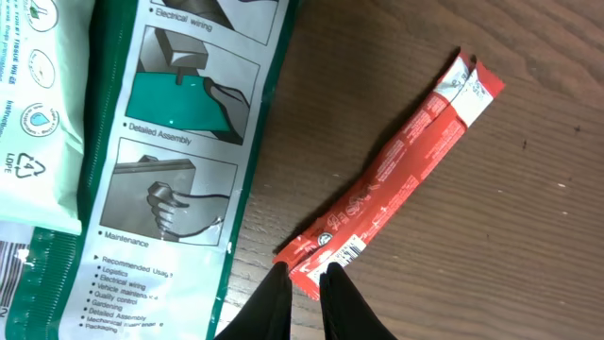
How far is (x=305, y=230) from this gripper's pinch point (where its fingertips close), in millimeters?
61

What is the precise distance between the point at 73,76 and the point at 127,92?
1.9 cm

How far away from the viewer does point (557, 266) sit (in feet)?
0.633

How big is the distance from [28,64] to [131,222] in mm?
67

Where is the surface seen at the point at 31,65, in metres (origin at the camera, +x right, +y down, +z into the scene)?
(-0.095, -0.036, 0.105)

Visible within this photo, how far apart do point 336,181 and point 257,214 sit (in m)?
0.044

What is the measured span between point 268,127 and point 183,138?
0.136ft

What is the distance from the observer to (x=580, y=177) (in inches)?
7.48

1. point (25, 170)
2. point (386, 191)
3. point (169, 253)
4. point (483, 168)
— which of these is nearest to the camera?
point (25, 170)

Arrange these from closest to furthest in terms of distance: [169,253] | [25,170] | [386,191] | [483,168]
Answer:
1. [25,170]
2. [169,253]
3. [386,191]
4. [483,168]

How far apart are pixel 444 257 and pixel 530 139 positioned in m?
0.088

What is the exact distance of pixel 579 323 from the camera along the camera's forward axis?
200 mm

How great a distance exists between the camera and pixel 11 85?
107 mm

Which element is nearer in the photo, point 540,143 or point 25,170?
point 25,170

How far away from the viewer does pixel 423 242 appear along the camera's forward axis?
0.174 metres

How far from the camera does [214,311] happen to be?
0.476ft

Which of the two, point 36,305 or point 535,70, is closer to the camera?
point 36,305

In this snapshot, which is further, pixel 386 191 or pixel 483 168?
pixel 483 168

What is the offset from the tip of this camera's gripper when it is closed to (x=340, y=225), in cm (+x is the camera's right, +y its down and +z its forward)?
(1.9, -0.7, 5.6)

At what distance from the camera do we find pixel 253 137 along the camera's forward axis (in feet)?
0.467

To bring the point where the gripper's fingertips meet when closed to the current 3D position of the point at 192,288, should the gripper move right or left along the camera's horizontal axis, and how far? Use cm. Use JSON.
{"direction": "left", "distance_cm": 5.0}

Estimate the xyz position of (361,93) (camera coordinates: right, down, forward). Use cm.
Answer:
(3.0, -4.0, 16.0)

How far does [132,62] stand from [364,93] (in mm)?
108

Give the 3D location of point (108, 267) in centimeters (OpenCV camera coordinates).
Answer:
(-8.4, 4.2, 13.0)

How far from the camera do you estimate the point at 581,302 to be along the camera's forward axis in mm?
199

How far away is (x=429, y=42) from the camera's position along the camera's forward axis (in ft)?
0.541

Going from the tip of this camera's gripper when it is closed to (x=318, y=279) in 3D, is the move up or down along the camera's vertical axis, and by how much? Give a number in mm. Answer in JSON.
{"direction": "down", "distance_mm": 21}
